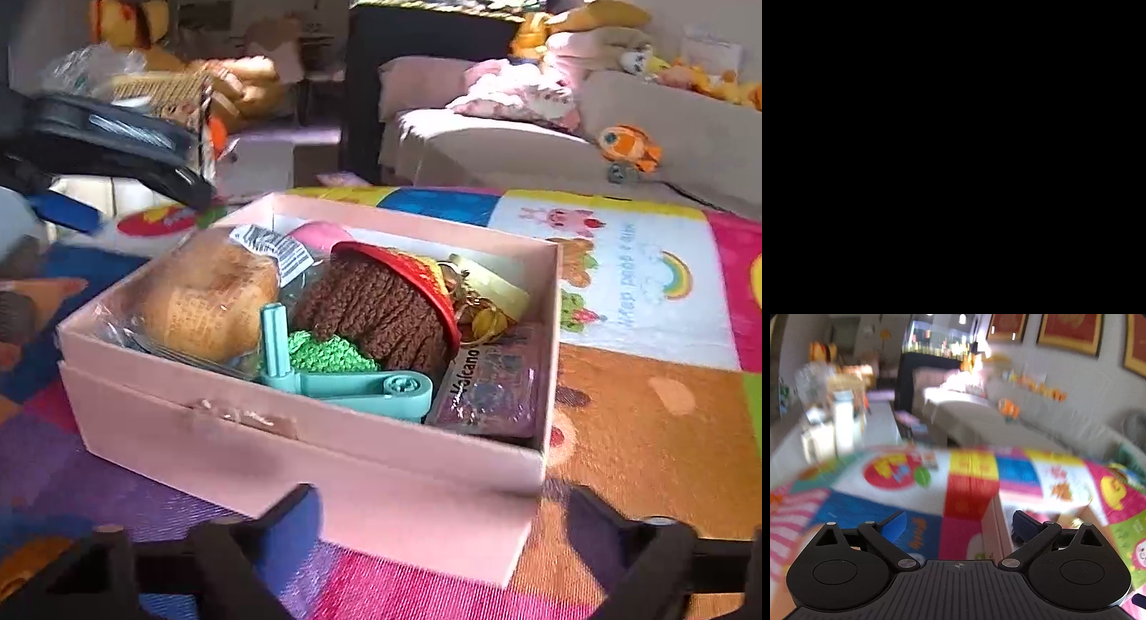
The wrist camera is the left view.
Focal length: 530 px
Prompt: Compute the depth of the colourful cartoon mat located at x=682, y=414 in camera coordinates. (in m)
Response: approximately 0.262 m

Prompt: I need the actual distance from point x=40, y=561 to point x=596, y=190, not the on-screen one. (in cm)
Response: approximately 117.9 cm

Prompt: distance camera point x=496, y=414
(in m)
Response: approximately 0.173 m

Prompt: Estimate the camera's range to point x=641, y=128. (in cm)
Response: approximately 139.8 cm

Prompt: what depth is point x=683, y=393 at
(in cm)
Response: approximately 27.6 cm

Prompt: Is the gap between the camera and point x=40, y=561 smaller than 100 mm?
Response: no

